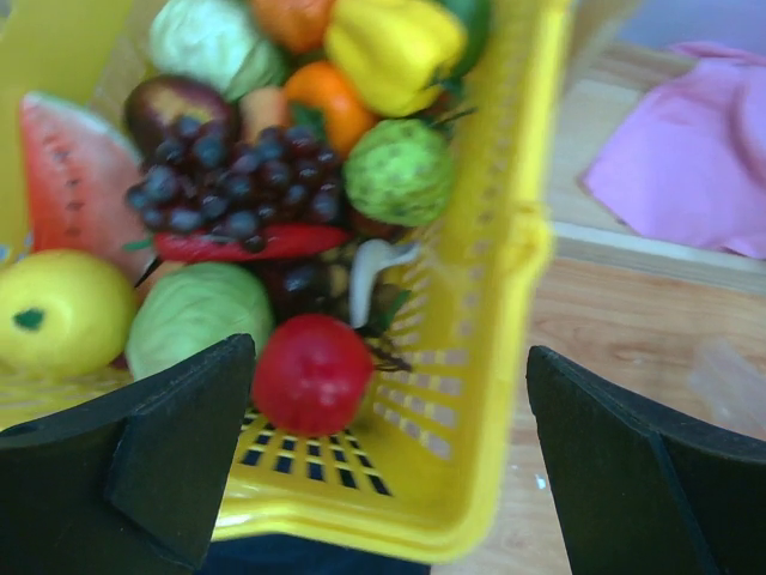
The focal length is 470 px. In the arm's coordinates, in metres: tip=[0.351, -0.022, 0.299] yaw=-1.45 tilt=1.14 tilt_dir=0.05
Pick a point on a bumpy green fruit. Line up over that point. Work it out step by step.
Bumpy green fruit: at (400, 167)
Spot straight below the gripper: (355, 382)
Error right in the image ≈ 0.023 m
Error up in the image ≈ 0.140 m
Image right, in the arm's axes = (cos(yaw), sin(yaw)) = (cos(-1.45), sin(-1.45)) = (0.121, -0.993)
Image up, in the arm's axes = (-sin(yaw), cos(yaw)) = (0.993, 0.121)
Move = error right · image right + error up · image up = 0.023 · (0.121, -0.993) + 0.140 · (0.993, 0.121) = (0.142, -0.006) m
Goal = tip + move = (0.351, -0.022) + (0.142, -0.006) = (0.493, -0.028) m
Distance to move = √(0.142² + (-0.006)²) = 0.142 m
Lined up to begin with (within 0.02 m)? 0.142 ≥ 0.02, so no
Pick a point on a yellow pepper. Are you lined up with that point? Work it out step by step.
Yellow pepper: at (395, 48)
Spot straight below the gripper: (355, 382)
Error right in the image ≈ 0.014 m
Error up in the image ≈ 0.207 m
Image right, in the arm's axes = (cos(yaw), sin(yaw)) = (cos(-1.45), sin(-1.45)) = (0.121, -0.993)
Image up, in the arm's axes = (-sin(yaw), cos(yaw)) = (0.993, 0.121)
Move = error right · image right + error up · image up = 0.014 · (0.121, -0.993) + 0.207 · (0.993, 0.121) = (0.207, 0.011) m
Goal = tip + move = (0.351, -0.022) + (0.207, 0.011) = (0.558, -0.011) m
Distance to move = √(0.207² + 0.011²) = 0.207 m
Lined up (within 0.02 m)? 0.207 ≥ 0.02, so no
